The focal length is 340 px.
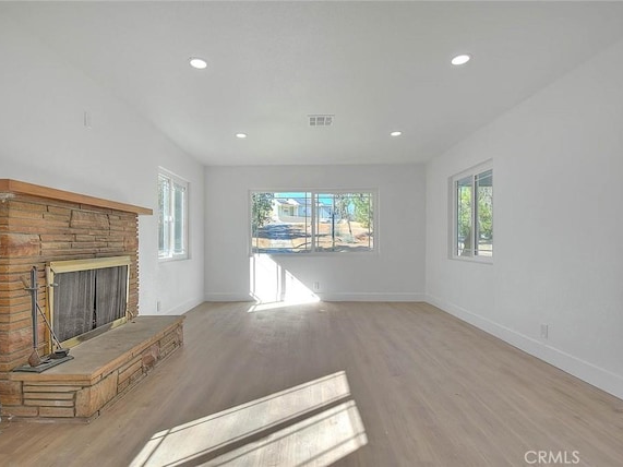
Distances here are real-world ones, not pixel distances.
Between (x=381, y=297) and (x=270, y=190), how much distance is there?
293 centimetres

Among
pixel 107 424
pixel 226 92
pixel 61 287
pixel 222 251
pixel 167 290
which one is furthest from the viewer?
pixel 222 251

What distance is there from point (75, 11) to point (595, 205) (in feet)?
13.1

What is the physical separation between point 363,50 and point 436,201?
4002mm

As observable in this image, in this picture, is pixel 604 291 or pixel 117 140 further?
pixel 117 140

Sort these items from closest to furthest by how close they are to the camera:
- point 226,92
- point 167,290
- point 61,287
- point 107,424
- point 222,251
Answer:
point 107,424 → point 61,287 → point 226,92 → point 167,290 → point 222,251

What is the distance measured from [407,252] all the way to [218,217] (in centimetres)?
364

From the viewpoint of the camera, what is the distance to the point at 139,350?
8.98ft

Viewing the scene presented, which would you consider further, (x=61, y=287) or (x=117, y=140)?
(x=117, y=140)

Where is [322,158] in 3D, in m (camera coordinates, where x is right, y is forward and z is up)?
(0.19, 6.05, 1.31)

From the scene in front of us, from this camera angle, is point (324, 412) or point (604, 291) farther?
point (604, 291)

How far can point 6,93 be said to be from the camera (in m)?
2.16

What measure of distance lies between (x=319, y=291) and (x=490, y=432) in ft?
14.8

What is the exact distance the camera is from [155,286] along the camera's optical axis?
14.3 ft

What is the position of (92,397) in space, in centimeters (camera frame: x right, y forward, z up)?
(-139, 214, -104)

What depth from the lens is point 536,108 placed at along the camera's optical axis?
3.48m

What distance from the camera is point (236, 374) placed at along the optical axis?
293 centimetres

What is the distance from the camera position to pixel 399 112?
391 cm

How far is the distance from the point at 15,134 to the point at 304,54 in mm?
2085

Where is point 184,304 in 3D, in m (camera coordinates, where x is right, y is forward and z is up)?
(-2.02, 5.43, -1.14)

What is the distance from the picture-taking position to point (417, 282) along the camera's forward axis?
6576mm

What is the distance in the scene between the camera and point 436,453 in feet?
6.21

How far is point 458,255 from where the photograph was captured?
549 centimetres
